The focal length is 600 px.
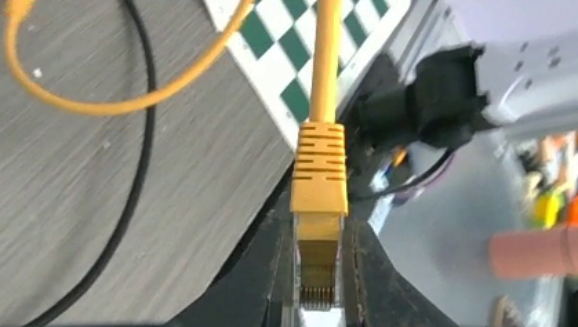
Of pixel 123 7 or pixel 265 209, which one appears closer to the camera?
pixel 123 7

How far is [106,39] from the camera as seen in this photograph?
42.2 cm

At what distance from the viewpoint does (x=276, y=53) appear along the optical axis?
1.815 feet

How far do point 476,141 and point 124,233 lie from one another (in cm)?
61.0

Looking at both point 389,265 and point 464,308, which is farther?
point 464,308

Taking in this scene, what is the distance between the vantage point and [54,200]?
37.5 centimetres

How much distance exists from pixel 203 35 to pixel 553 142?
0.75 m

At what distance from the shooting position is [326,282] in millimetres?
133

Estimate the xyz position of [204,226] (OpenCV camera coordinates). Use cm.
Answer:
(-6.3, 4.8, 45.8)

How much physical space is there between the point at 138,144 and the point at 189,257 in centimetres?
9.0

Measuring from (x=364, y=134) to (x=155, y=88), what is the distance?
0.867ft

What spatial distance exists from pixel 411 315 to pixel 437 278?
2.134 feet

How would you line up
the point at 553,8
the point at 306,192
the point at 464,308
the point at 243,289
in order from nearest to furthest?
1. the point at 243,289
2. the point at 306,192
3. the point at 464,308
4. the point at 553,8

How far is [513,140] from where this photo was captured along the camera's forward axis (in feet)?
3.08

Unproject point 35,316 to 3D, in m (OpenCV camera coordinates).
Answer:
(-0.146, 0.088, 0.354)

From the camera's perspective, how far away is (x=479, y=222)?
2.665 feet

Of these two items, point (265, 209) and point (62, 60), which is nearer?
point (62, 60)

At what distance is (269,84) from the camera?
1.771 feet

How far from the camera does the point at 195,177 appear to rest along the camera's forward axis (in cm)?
46.0

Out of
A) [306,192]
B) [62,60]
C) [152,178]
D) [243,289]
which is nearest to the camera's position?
[243,289]

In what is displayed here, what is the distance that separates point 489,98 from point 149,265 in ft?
1.02

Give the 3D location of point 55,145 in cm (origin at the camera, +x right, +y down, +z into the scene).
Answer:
(-14.5, -1.1, 38.1)

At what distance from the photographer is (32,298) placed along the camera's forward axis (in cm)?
35.5
